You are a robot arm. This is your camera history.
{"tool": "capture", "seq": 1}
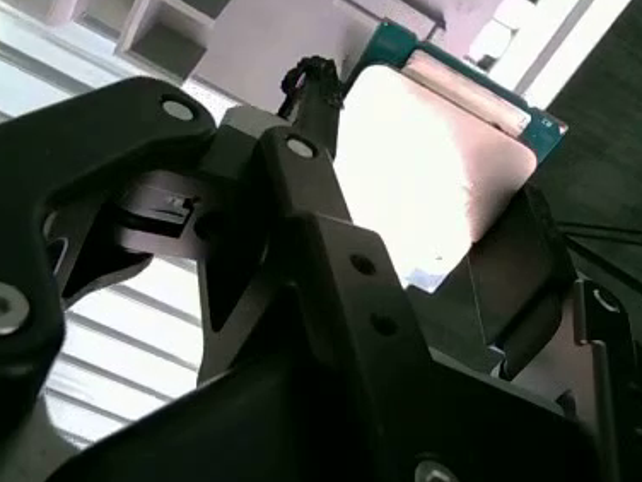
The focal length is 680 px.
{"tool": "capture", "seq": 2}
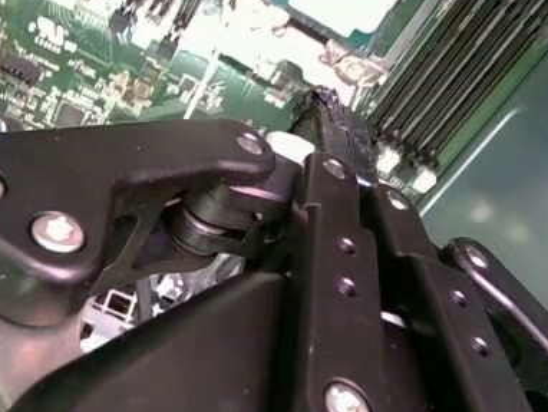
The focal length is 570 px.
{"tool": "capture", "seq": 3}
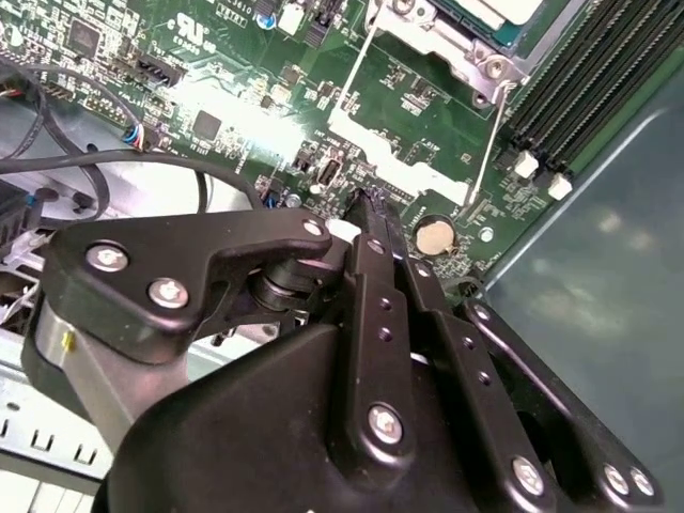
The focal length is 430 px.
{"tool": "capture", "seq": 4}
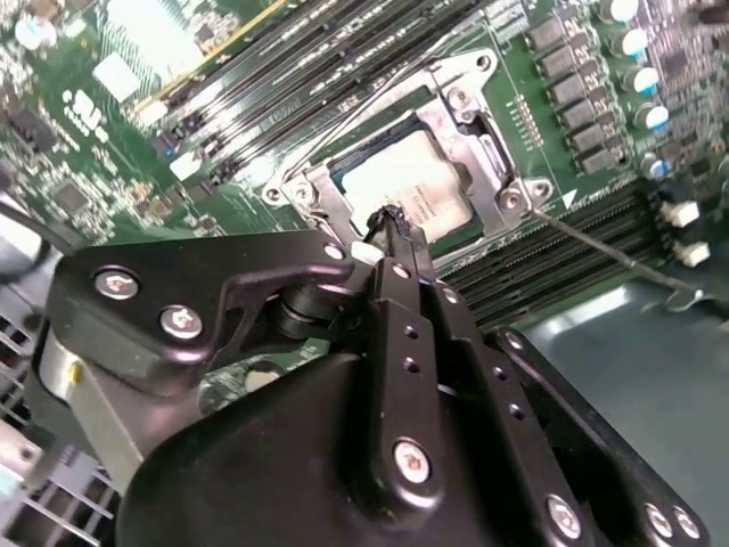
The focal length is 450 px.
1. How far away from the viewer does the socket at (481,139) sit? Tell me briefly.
Close to 16.4 centimetres.
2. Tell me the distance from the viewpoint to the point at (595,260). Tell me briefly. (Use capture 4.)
Roughly 20.0 centimetres from the viewpoint.
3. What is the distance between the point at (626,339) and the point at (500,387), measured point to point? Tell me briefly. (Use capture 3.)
Roughly 11.4 centimetres.
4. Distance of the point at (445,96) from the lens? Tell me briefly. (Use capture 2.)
24.5 centimetres from the camera.
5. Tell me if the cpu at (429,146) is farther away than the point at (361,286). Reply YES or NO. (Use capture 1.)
YES.
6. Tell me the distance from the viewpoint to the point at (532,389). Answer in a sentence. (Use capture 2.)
I'd say 10.6 centimetres.
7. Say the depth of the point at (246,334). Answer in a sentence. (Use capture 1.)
It's roughly 9.8 centimetres from the lens.
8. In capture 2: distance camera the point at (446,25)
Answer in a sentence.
The depth is 22.7 centimetres.
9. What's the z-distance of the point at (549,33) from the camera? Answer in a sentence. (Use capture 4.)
The camera is 15.2 centimetres from the point at (549,33).
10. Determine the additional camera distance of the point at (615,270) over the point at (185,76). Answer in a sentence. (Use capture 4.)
The point at (615,270) is 4.1 centimetres farther back.
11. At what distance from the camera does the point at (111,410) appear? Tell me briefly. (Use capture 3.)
6.7 centimetres from the camera.
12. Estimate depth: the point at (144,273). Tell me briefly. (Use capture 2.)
Depth: 10.9 centimetres.
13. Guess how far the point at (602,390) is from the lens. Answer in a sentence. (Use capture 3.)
It's 17.7 centimetres away.
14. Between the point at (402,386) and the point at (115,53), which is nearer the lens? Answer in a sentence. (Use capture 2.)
The closer one is the point at (402,386).
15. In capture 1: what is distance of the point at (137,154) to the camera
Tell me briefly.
Depth: 9.7 centimetres.
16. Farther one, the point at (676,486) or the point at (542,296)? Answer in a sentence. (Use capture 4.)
It would be the point at (542,296).
